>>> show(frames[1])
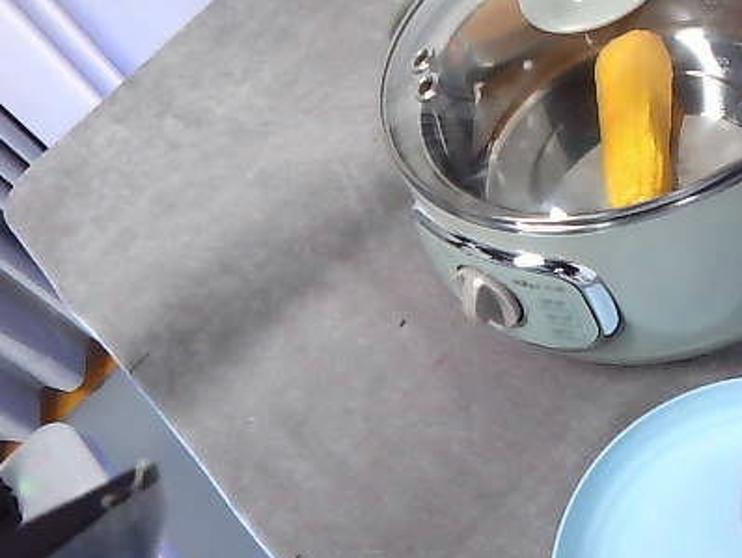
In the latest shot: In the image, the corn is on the right.
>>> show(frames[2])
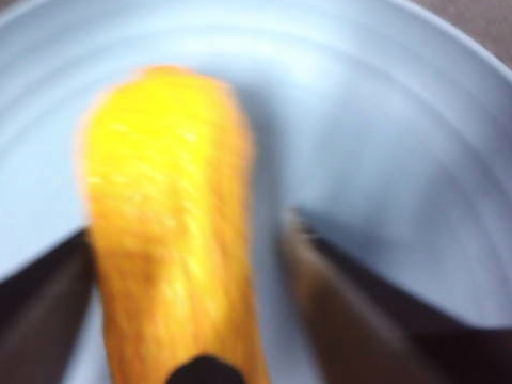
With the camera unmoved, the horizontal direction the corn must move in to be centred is right.
